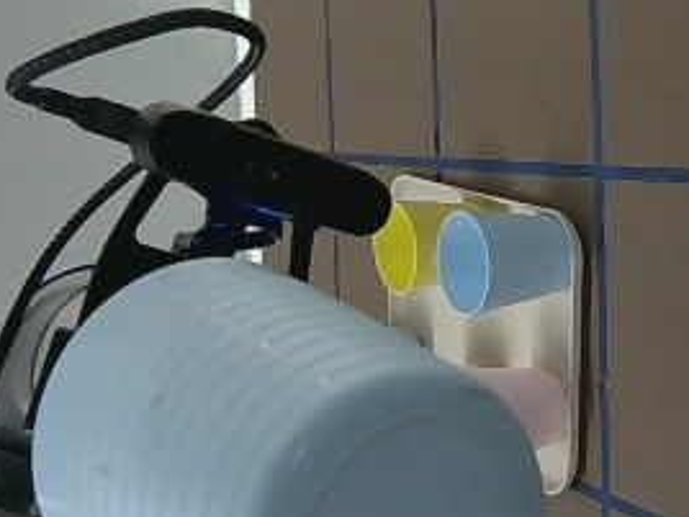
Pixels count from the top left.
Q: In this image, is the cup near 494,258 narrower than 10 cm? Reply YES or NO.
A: YES
